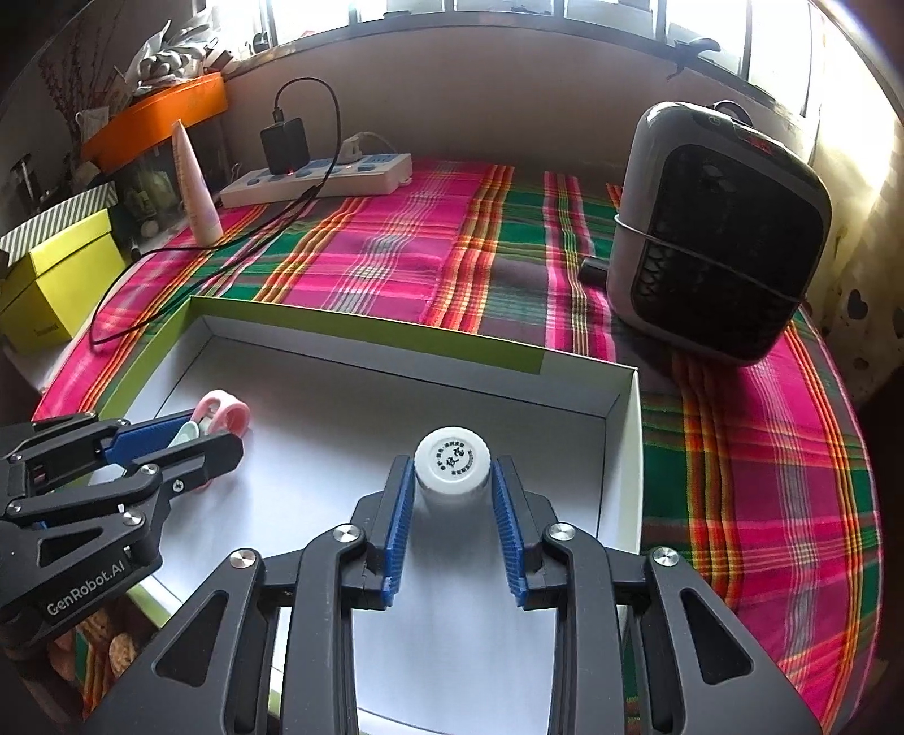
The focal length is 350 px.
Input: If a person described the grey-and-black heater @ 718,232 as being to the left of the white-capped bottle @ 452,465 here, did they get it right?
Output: no
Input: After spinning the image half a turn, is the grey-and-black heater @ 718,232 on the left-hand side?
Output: yes
